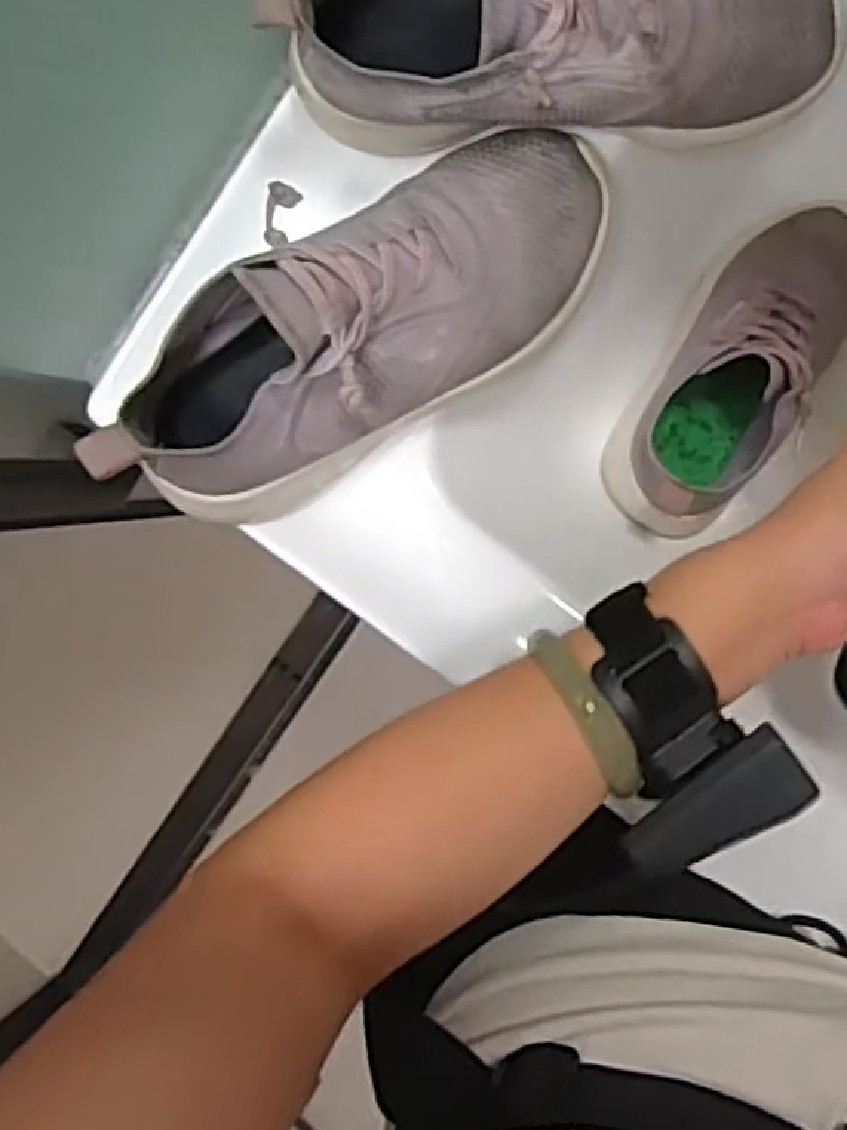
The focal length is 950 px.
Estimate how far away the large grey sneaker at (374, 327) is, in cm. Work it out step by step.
Edges: (94, 479), (588, 149)
Actual span parallel to the image plane ≈ 24.3 cm
Span in pixels = √((588 − 94)² + (479 − 149)²) = 594 px
Distance from the camera = focal length × actual span / span in pixels = 950 × 24.3 / 594 = 38.9 cm
